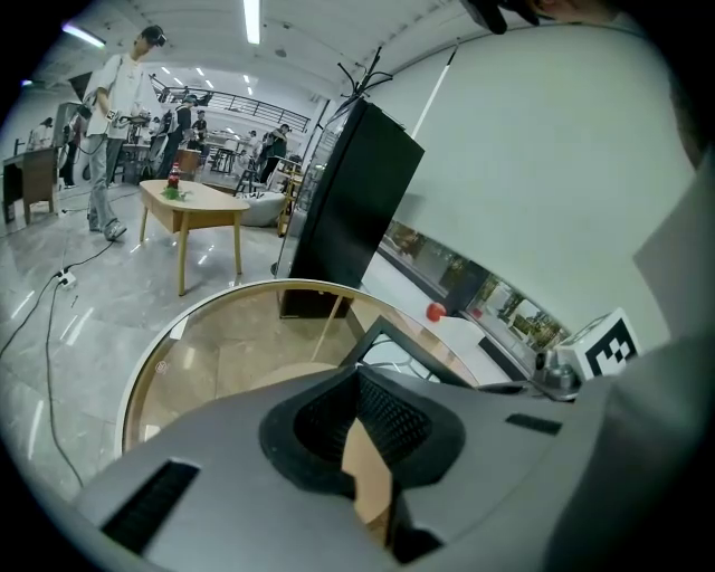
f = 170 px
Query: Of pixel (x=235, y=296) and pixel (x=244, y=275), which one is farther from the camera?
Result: Pixel (x=244, y=275)
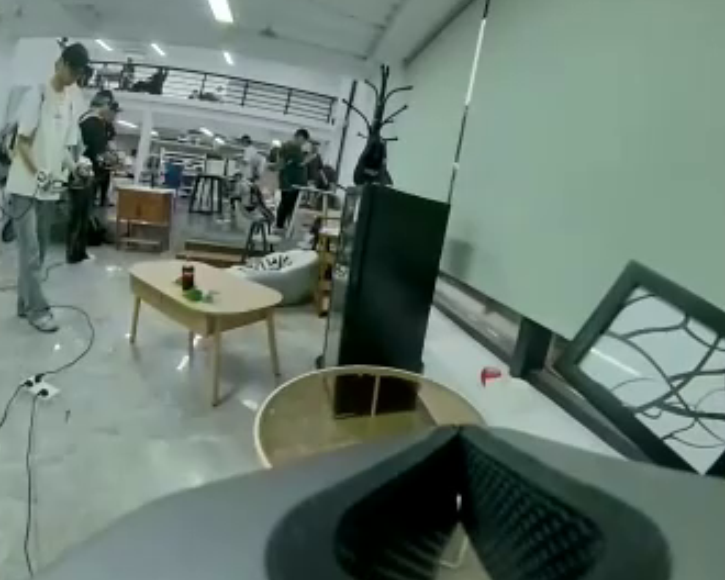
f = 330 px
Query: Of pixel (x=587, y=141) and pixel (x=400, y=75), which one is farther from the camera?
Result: Pixel (x=400, y=75)
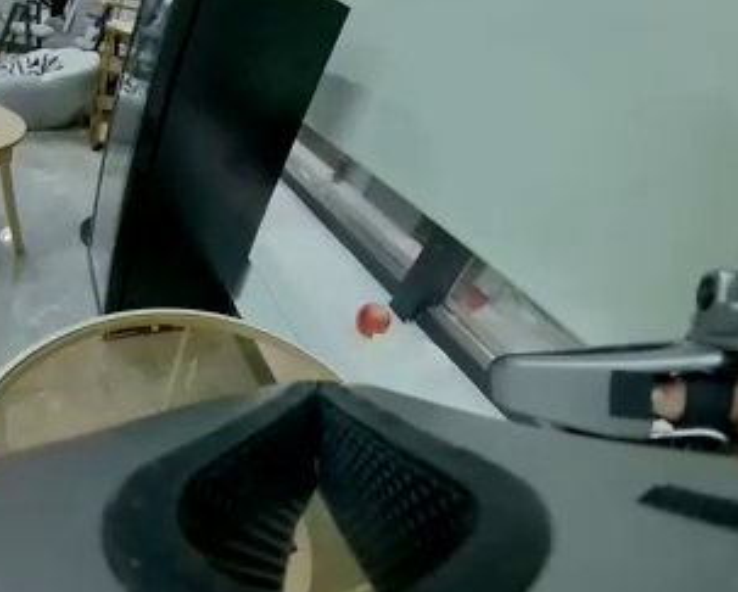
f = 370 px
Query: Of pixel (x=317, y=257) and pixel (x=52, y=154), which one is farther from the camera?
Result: Pixel (x=52, y=154)
